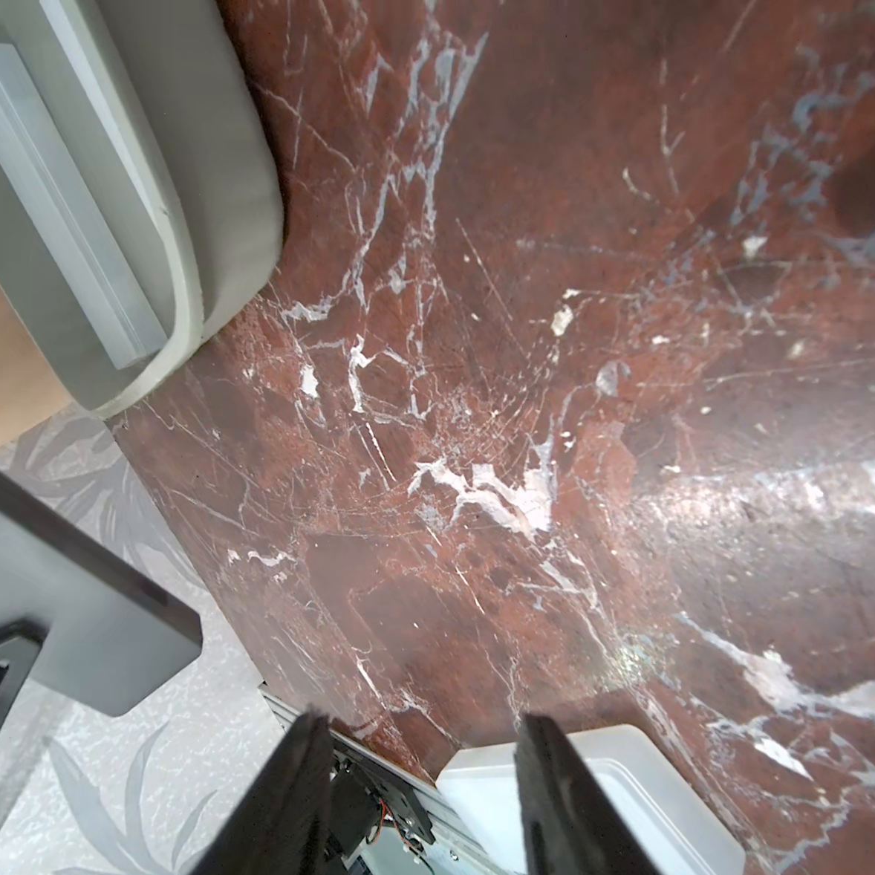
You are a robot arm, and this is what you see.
Looking at the gripper, is the pale pencil case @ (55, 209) off to its left or its right?
Answer: left
how far forward must the claw go to be level with the pale pencil case
Answer: 30.0 cm
What is the vertical displacement of the pale pencil case from the gripper axis in the tool frame?
Answer: up 7.2 cm
